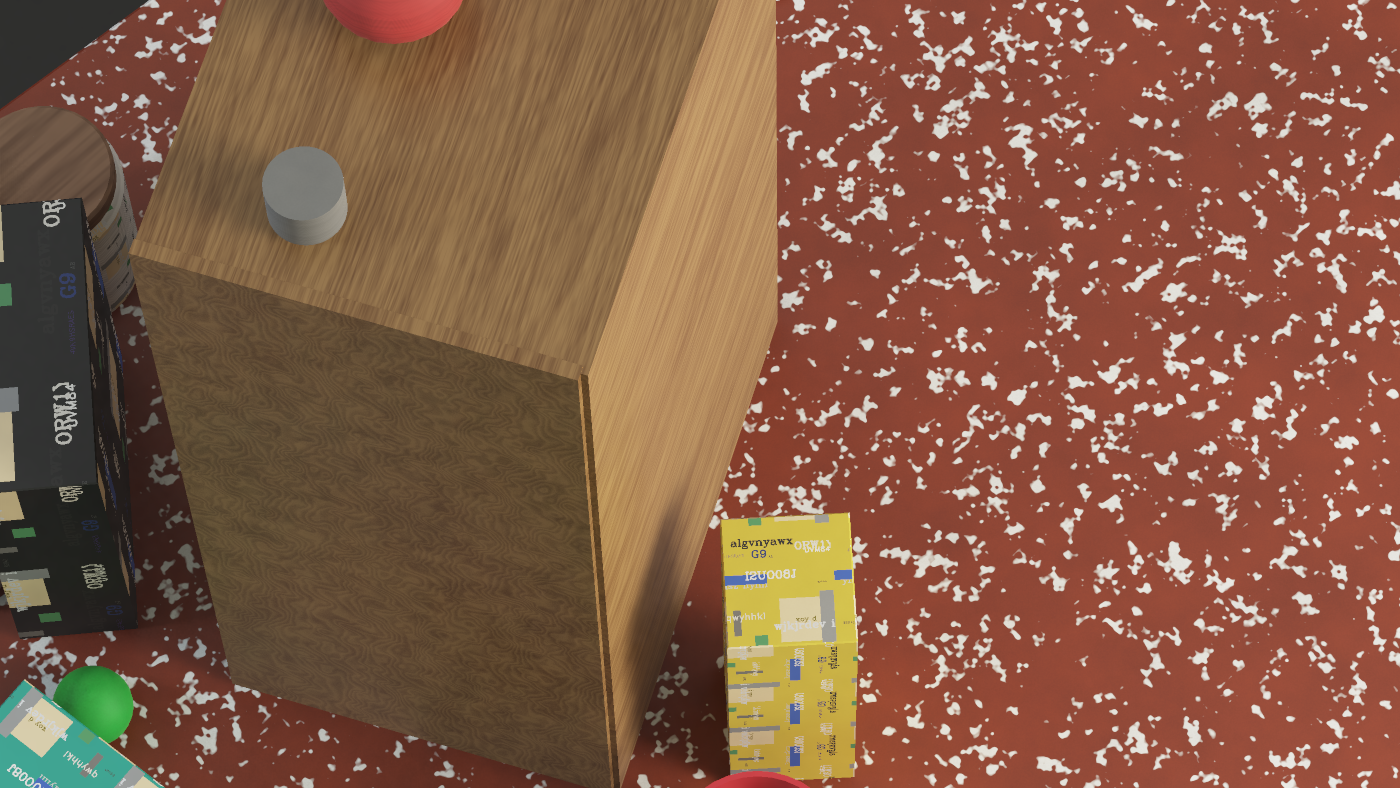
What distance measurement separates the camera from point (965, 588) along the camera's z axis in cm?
329.7

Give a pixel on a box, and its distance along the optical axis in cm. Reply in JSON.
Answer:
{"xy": [790, 644], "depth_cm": 306.9}

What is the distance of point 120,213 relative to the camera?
3288 millimetres

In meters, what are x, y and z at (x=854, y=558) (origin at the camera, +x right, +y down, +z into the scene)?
(0.083, 0.088, 3.305)

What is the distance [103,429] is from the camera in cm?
317.3

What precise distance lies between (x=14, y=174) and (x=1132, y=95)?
0.62 meters

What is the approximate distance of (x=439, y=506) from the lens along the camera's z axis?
294.0cm

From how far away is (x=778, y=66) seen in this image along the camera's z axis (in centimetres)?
342.0

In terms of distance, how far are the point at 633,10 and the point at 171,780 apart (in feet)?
2.10

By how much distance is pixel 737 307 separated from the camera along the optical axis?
3.18 meters

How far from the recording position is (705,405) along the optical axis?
3162 mm

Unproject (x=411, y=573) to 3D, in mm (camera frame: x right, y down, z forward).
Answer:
(-143, 89, 3038)

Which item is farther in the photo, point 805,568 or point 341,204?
point 805,568

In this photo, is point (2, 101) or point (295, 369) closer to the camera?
point (295, 369)

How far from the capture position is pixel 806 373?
10.983 feet

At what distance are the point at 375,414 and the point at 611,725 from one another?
36.5cm

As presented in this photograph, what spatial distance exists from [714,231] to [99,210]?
1.345 feet
